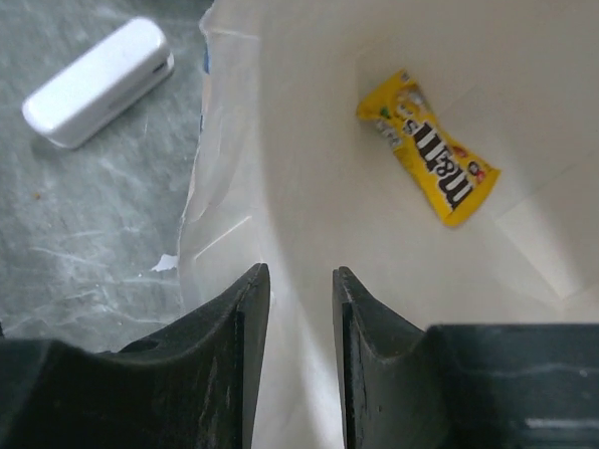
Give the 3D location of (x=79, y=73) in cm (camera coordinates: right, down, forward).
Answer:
(-13.9, -9.6, 25.5)

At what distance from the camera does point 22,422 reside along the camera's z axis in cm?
3.1

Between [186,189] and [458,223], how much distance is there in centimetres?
23.2

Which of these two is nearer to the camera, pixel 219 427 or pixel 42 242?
pixel 219 427

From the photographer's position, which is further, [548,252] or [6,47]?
[548,252]

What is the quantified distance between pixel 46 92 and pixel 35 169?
0.196ft

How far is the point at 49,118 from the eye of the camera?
252mm

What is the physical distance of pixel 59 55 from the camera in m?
0.291

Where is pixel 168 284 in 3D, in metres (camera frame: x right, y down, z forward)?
(-0.094, 0.043, 0.288)

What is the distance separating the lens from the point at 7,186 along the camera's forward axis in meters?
0.278

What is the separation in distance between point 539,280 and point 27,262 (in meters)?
0.411

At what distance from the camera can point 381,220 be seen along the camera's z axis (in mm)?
330

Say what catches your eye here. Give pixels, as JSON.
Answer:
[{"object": "small yellow packet", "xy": [427, 160]}]

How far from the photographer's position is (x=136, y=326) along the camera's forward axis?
0.282 meters

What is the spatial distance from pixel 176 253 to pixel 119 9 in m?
0.189

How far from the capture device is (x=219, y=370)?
0.075m

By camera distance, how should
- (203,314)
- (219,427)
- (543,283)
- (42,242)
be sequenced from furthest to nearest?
(543,283)
(42,242)
(203,314)
(219,427)

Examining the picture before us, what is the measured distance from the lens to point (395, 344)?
7.4 cm
